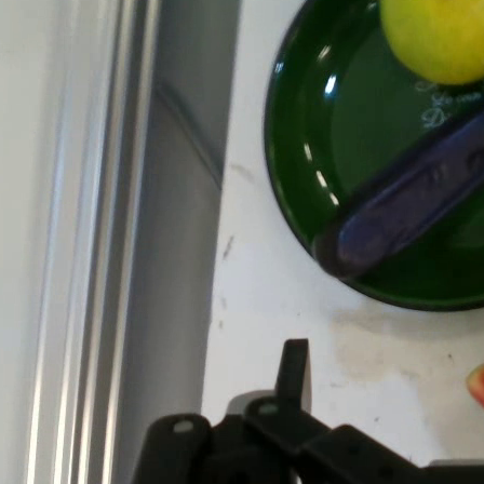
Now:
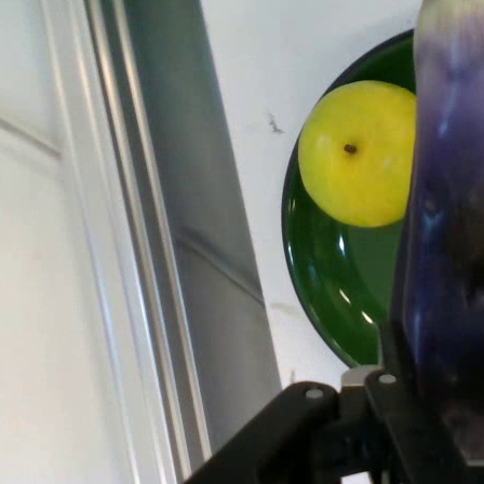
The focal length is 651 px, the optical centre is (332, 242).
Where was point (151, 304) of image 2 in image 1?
[112, 136]
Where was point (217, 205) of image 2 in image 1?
[205, 73]
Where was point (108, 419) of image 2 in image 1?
[36, 237]
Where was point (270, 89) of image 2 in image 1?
out of view
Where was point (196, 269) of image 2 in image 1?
[165, 127]
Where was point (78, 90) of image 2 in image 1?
out of view
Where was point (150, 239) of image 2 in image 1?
[129, 72]
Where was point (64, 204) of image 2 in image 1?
[52, 8]
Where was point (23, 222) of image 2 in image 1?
[5, 9]
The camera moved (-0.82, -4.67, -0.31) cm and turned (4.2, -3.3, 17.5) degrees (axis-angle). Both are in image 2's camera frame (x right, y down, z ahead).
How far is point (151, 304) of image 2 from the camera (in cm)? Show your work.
In image 1: (112, 136)
Lens distortion: small
With the camera's turn undone = (112, 136) rotated by (-4.2, 3.3, -17.5) degrees = (140, 249)
Disparity in y = 249 - 304 = -55 px
Pixels from centre = 249 - 242 = 7 px
Depth = (focal length * move down - pixels from centre * move ahead) / disparity = (651 * (-4.67) - 7 * (-0.31)) / (-55) = (-3040.17 - (-2.17)) / (-55) = -3038 / (-55) = 55.2 cm
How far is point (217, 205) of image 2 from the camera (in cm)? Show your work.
In image 1: (205, 73)
Lens distortion: small
With the camera's turn undone = (205, 73) rotated by (-4.2, 3.3, -17.5) degrees = (208, 163)
Disparity in y = 163 - 205 = -42 px
Pixels from centre = 163 - 242 = -79 px
Depth = (focal length * move down - pixels from centre * move ahead) / disparity = (651 * (-4.67) - (-79) * (-0.31)) / (-42) = (-3040.17 - 24.49) / (-42) = -3064.66 / (-42) = 73.0 cm
